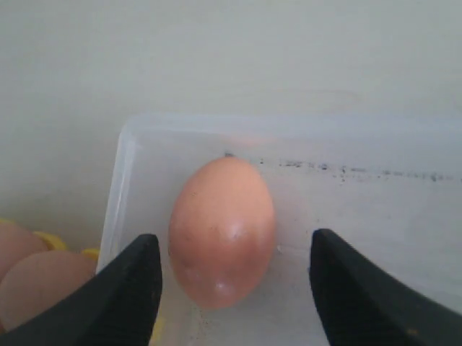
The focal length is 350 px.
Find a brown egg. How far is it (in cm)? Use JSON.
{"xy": [221, 241], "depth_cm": 12.9}
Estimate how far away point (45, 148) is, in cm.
27.2
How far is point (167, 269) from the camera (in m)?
0.18
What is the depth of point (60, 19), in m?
0.29
